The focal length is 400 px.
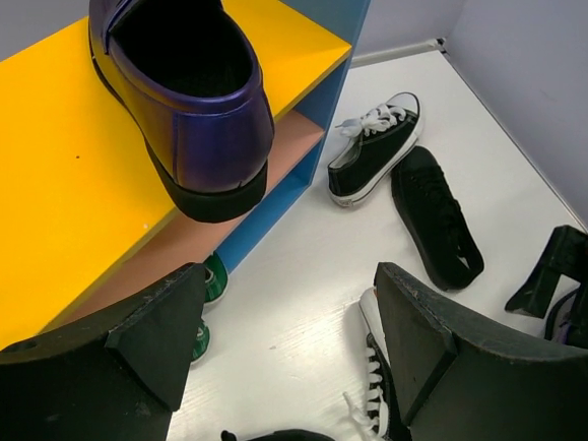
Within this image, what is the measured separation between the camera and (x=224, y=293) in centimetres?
54.5

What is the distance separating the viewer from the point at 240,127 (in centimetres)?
22.8

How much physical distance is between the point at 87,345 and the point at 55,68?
340mm

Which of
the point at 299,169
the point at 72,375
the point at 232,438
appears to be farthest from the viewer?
the point at 299,169

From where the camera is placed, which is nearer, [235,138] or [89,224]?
[235,138]

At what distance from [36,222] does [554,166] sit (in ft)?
2.697

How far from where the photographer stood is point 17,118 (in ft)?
1.012

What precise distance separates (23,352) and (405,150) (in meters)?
0.629

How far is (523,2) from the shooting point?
2.297 ft

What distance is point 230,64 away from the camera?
11.79 inches

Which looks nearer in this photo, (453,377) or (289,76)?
(453,377)

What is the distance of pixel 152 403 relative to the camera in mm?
97

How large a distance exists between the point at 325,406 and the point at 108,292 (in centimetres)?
29.5

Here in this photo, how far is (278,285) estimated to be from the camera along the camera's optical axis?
1.840 feet

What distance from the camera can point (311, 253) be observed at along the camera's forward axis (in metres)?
0.590

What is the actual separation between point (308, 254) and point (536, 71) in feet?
1.811

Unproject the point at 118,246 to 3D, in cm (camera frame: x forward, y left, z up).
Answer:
(27.3, 12.0, -1.8)

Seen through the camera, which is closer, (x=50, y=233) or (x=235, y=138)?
(x=235, y=138)

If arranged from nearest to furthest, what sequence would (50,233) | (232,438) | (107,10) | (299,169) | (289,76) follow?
(50,233), (107,10), (289,76), (232,438), (299,169)

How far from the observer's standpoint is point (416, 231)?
59.5 centimetres

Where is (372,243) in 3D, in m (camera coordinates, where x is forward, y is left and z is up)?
(0.610, -0.121, -0.035)

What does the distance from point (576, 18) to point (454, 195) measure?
0.344m

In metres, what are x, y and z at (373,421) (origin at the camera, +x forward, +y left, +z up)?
(0.487, -0.099, -0.250)
